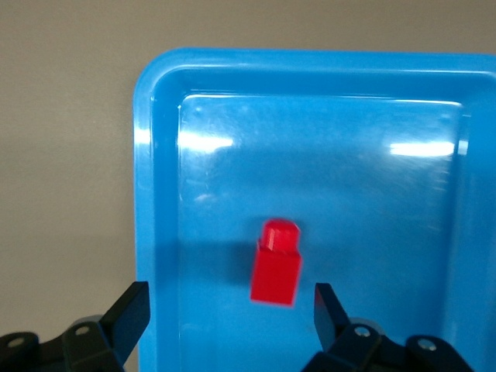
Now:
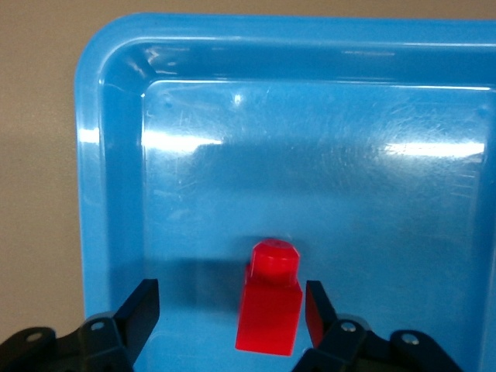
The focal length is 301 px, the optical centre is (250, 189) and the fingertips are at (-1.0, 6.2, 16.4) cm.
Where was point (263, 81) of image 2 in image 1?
[271, 96]
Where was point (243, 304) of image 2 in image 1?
[256, 266]
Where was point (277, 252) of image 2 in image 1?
[282, 227]
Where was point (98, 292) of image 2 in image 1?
[147, 264]
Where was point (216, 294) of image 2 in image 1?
[235, 262]
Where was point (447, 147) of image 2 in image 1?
[417, 148]
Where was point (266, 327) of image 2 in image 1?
[274, 283]
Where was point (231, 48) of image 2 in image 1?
[248, 72]
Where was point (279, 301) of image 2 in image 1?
[283, 264]
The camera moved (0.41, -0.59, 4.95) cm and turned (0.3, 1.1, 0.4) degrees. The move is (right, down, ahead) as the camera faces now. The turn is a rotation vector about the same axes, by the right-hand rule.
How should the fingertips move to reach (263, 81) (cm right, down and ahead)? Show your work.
In image 1: (271, 96)
Lens distortion: small
With the camera's turn undone = (271, 96) rotated by (-0.3, -1.1, -0.4) degrees = (265, 98)
Disparity in y = 98 - 81 = 17 px
Pixels from centre = 98 - 189 = -91 px
Depth = (focal length * move down - pixels from centre * move ahead) / disparity = (301 * (-0.59) - (-91) * 4.95) / 17 = (-177.59 - (-450.45)) / 17 = 272.86 / 17 = 16.1 cm
Right of the camera = (x - centre x) * depth / focal length = (263 - 250) * 16.1 / 301 = 0.7 cm
Down from the camera = (y - centre y) * depth / focal length = (81 - 189) * 16.1 / 301 = -5.8 cm
From the fingertips = (right, down, depth) - fingertips = (0.7, -5.8, 16.1) - (-1.0, 6.2, 16.4) = (1.7, -12.0, -0.3) cm
If I closed now, would that point be between the fingertips? no
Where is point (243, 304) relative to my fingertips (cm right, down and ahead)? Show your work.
In image 1: (256, 266)
Lens distortion: small
With the camera's turn undone = (256, 266) rotated by (-0.3, -1.1, -0.4) degrees = (251, 268)
Disparity in y = 268 - 304 = -36 px
Pixels from centre = 268 - 189 = 79 px
Depth = (focal length * move down - pixels from centre * move ahead) / disparity = (301 * (-0.59) - 79 * 4.95) / (-36) = (-177.59 - 391.05) / (-36) = -568.64 / (-36) = 15.8 cm
Right of the camera = (x - centre x) * depth / focal length = (243 - 250) * 15.8 / 301 = -0.4 cm
Down from the camera = (y - centre y) * depth / focal length = (304 - 189) * 15.8 / 301 = 6.0 cm
From the fingertips = (right, down, depth) - fingertips = (-0.4, 6.0, 15.8) - (-1.0, 6.2, 16.4) = (0.6, -0.2, -0.6) cm
If I closed now, would that point be between the fingertips? yes
